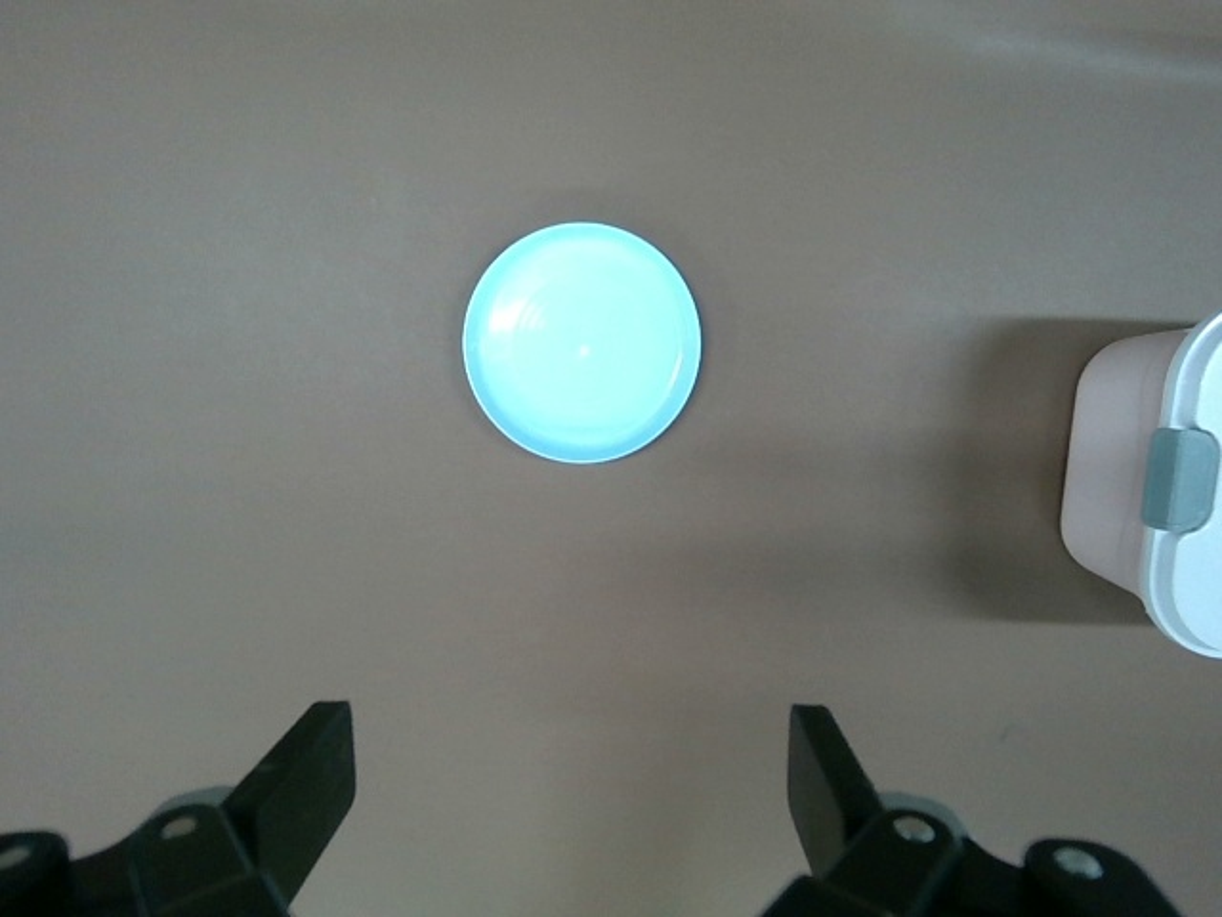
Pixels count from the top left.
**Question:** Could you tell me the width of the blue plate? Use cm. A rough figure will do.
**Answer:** 19 centimeters

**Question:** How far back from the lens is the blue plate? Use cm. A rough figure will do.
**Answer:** 59 centimeters

